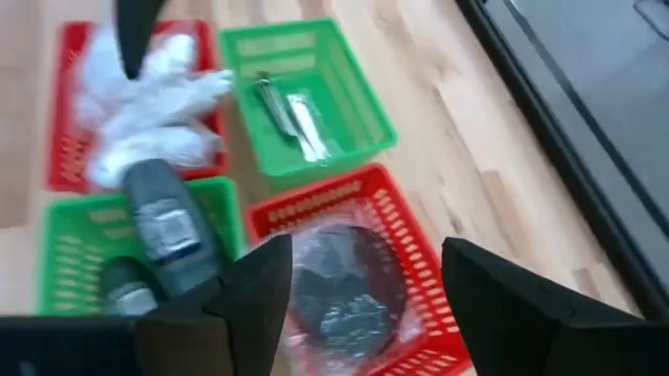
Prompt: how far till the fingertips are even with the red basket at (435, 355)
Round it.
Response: The red basket at (435, 355) is 9 centimeters ahead.

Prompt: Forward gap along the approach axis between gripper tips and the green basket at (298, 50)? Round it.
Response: Roughly 27 centimeters.

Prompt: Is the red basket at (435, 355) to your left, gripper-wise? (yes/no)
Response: No.

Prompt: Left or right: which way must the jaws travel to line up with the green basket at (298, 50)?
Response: Going by the photo, left.

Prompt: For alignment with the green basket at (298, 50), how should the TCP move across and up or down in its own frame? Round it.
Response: Go 5 centimeters left and 7 centimeters up.

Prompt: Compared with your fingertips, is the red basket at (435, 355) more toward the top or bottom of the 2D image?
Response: The red basket at (435, 355) is closer to the bottom edge than the fingertips.

